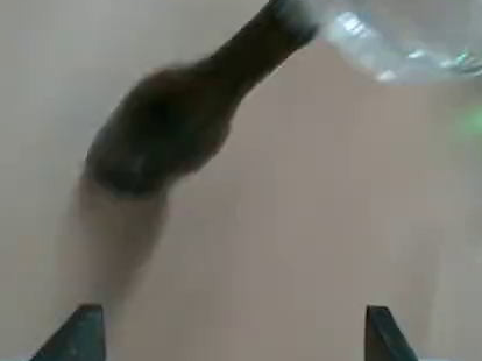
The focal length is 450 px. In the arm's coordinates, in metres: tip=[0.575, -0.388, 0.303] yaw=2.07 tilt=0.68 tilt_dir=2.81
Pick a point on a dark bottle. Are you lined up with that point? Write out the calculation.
Dark bottle: pixel (170, 125)
Spot straight below the gripper: (84, 312)
Offset right in the image ≈ 0.015 m
Offset up in the image ≈ 0.125 m
Image right, in the arm's axes = (cos(yaw), sin(yaw)) = (cos(2.07), sin(2.07)) = (-0.479, 0.878)
Image up, in the arm's axes = (-sin(yaw), cos(yaw)) = (-0.878, -0.479)
Move = offset right × image right + offset up × image up = 0.015 × (-0.479, 0.878) + 0.125 × (-0.878, -0.479) = (-0.117, -0.047) m
Target = tip + move = (0.575, -0.388) + (-0.117, -0.047) = (0.458, -0.435) m
Distance to move = √((-0.117)² + (-0.047)²) = 0.126 m
Lined up (within 0.02 m)? 0.126 ≥ 0.02, so no
